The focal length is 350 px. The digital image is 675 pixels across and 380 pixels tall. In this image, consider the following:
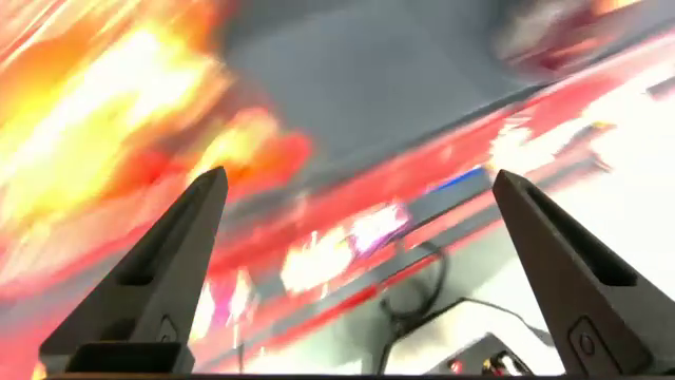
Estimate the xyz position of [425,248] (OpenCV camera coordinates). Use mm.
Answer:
(266, 149, 1067)

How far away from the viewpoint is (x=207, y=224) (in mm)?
110

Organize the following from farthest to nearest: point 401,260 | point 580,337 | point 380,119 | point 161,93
point 401,260 → point 380,119 → point 161,93 → point 580,337

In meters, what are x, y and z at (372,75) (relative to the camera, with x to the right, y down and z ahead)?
(0.026, -0.093, 0.262)

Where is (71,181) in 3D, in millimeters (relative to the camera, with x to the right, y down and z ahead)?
(-147, -11, 192)

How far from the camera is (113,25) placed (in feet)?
0.567

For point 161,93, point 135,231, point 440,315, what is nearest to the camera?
point 161,93

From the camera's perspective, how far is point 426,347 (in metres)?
0.866

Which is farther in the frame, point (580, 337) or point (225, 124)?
point (225, 124)

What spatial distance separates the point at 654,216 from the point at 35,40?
1.542 metres

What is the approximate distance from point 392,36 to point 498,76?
8.7 centimetres

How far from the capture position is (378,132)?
24.3 centimetres

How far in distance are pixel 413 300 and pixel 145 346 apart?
42.60 inches

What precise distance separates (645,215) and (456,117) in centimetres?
129.6

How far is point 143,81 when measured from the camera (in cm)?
17.9

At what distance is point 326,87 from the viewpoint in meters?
0.257

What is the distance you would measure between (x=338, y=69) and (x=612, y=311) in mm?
232

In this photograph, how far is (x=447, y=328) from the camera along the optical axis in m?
0.878

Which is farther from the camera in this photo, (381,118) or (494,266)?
(494,266)

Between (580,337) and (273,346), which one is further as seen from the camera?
(273,346)

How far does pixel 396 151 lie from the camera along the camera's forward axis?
0.240 metres

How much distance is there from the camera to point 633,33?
11.18 inches

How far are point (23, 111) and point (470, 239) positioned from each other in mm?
1159
